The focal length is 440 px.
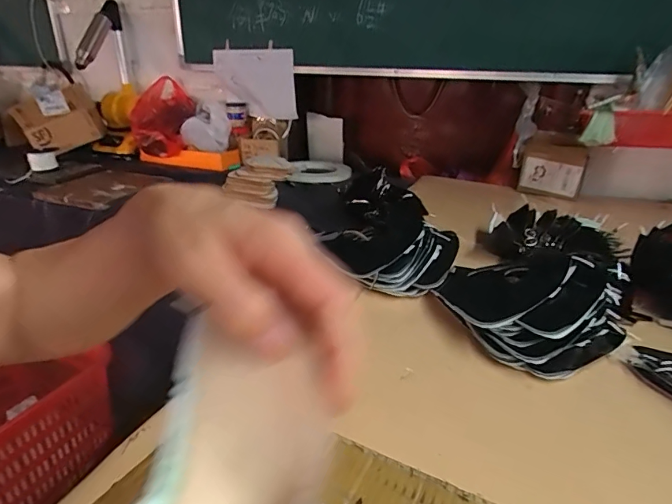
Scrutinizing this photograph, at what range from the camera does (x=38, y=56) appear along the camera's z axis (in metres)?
1.736

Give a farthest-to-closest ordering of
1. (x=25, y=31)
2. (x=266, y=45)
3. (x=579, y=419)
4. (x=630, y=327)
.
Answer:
(x=25, y=31), (x=266, y=45), (x=630, y=327), (x=579, y=419)

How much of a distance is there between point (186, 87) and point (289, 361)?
5.052ft

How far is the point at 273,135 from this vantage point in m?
1.426

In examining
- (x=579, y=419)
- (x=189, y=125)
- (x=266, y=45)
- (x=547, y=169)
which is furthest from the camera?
(x=189, y=125)

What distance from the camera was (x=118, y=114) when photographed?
160.0 cm

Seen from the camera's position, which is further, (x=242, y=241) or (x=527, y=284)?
(x=527, y=284)

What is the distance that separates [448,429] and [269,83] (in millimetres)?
1193

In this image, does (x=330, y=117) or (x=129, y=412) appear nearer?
(x=129, y=412)

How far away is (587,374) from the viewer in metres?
0.510

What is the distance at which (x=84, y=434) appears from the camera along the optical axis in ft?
3.864

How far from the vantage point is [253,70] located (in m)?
1.379

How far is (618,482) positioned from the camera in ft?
1.419

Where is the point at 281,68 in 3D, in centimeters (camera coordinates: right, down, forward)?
(-16.5, -55.4, 134.0)

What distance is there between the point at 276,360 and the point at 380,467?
0.248m

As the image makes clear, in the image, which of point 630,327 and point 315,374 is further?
point 630,327

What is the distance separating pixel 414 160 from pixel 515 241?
763 mm

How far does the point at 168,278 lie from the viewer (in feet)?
0.689

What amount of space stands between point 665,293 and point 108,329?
0.690 metres

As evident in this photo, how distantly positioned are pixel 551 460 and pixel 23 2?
221.3 centimetres

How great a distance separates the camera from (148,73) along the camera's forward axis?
1581 mm

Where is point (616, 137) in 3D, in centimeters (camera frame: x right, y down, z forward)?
(57.6, -23.5, 91.0)

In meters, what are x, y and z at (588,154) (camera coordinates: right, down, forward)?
(0.592, -0.230, 1.043)
